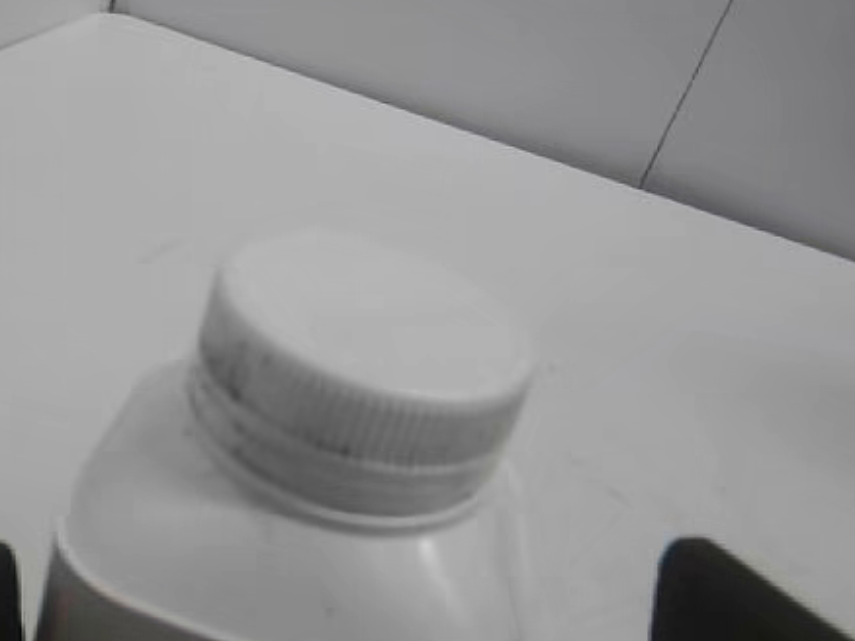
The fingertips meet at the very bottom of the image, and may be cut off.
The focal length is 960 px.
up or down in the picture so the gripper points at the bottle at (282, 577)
Up
